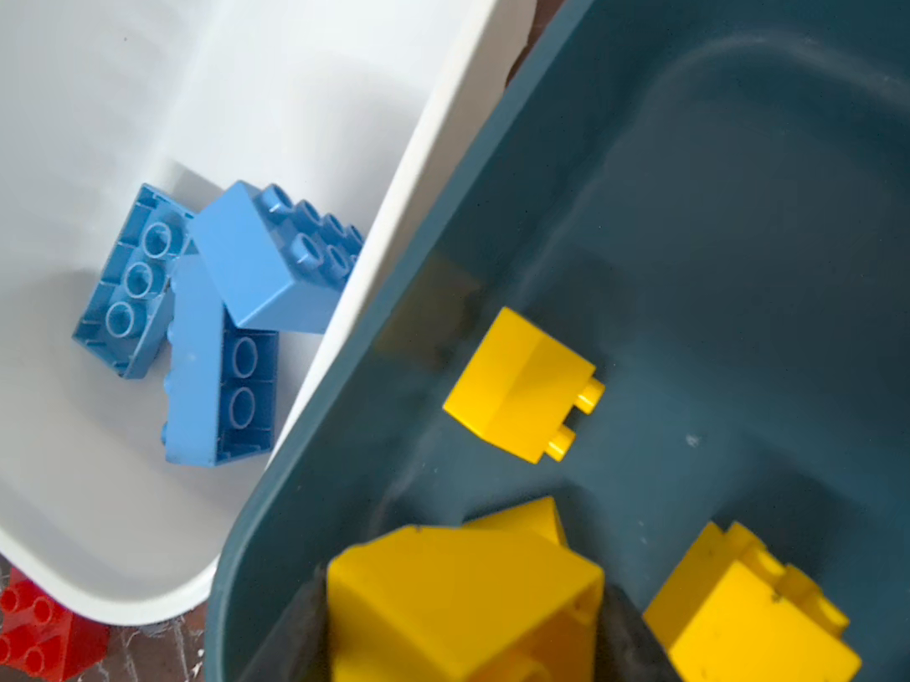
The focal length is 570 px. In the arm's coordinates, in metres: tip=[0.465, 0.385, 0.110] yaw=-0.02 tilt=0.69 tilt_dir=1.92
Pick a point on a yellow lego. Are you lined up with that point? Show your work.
Yellow lego: at (455, 630)
Going straight down, the gripper lands at: (448, 607)
Error right in the image ≈ 0.008 m
Error up in the image ≈ 0.006 m (as if seen from straight overhead; perspective puts the point's pixel below the landing spot)
Image right, in the arm's axes = (cos(yaw), sin(yaw)) = (cos(-0.02), sin(-0.02)) = (1.000, -0.020)
Image up, in the arm's axes = (-sin(yaw), cos(yaw)) = (0.020, 1.000)
Move = error right × image right + error up × image up = 0.008 × (1.000, -0.020) + 0.006 × (0.020, 1.000) = (0.008, 0.006) m
Target = tip + move = (0.465, 0.385) + (0.008, 0.006) = (0.473, 0.391) m
Distance to move = √(0.008² + 0.006²) = 0.010 m
Lined up (within 0.02 m)? 0.010 < 0.02, so yes
